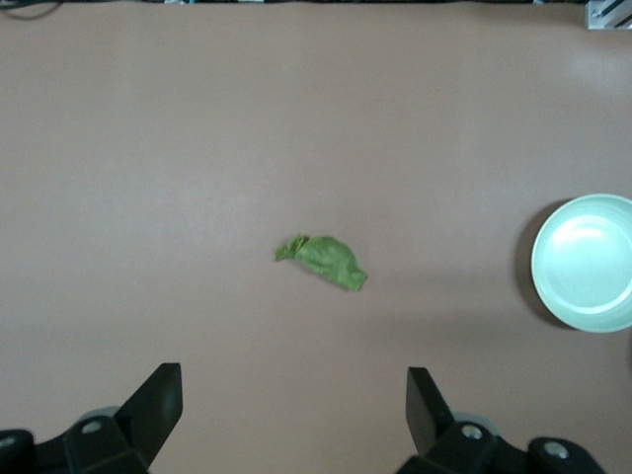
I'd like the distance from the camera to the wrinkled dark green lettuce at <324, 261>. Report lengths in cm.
55.4cm

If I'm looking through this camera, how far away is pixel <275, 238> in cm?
57.4cm

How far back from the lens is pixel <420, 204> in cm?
57.2cm

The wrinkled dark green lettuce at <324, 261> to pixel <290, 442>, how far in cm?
28.2cm

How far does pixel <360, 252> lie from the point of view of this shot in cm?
57.3cm

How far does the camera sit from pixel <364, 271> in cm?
57.4cm

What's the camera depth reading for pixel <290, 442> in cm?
57.6cm

